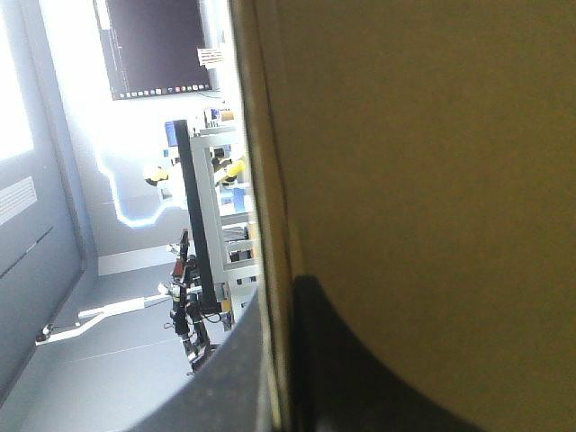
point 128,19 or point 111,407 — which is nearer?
point 111,407

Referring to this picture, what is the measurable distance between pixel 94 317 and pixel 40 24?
300.2cm

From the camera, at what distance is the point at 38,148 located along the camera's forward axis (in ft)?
14.093

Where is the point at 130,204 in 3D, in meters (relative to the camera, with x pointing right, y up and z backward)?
(-1.676, -0.118, -4.846)

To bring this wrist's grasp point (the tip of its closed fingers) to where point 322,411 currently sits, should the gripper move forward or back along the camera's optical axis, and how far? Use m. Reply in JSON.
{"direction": "back", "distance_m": 0.058}

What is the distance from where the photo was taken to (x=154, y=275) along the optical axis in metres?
4.861

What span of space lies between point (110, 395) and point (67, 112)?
2.712 meters

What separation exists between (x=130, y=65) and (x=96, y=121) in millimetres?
681

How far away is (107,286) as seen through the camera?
4771 millimetres

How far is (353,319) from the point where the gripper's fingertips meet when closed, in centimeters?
3.8

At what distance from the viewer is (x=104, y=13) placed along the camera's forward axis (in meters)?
4.303

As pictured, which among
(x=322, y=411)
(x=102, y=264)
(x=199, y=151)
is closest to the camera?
(x=322, y=411)

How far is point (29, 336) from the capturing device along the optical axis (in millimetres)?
3916

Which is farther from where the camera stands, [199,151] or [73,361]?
[73,361]

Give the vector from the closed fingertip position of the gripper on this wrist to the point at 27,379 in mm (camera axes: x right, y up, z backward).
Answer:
(-2132, -1508, -3606)

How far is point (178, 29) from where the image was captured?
14.602 ft

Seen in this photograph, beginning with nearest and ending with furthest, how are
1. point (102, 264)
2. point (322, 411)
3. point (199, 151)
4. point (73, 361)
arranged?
point (322, 411), point (199, 151), point (73, 361), point (102, 264)

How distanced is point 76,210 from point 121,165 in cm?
67.5

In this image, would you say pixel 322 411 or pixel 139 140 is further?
pixel 139 140

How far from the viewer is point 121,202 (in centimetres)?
482.4

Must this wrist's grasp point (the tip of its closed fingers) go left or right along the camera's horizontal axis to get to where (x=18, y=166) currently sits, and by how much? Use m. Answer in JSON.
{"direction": "left", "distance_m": 2.363}

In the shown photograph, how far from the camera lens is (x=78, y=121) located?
4534mm

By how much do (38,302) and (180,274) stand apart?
103.97 inches

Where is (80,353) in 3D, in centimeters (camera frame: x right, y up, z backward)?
(-179.4, -140.4, -395.5)

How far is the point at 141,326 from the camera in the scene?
419.8 cm

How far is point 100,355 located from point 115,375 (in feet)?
1.053

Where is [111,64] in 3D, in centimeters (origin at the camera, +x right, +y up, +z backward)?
(-170.6, 127.8, -441.5)
